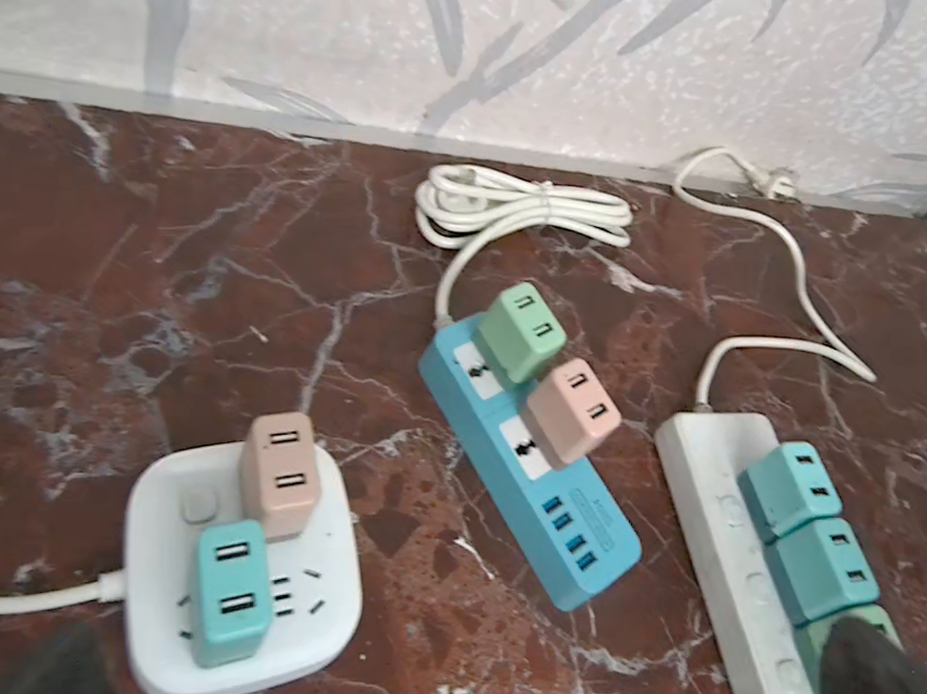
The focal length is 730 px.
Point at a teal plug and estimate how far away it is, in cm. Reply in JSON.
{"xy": [227, 582], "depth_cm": 27.5}
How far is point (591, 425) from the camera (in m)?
0.379
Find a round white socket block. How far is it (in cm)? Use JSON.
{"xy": [313, 564], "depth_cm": 33.4}
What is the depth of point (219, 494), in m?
0.336
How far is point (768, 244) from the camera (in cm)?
66.0
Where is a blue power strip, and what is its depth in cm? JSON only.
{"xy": [579, 541], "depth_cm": 39.3}
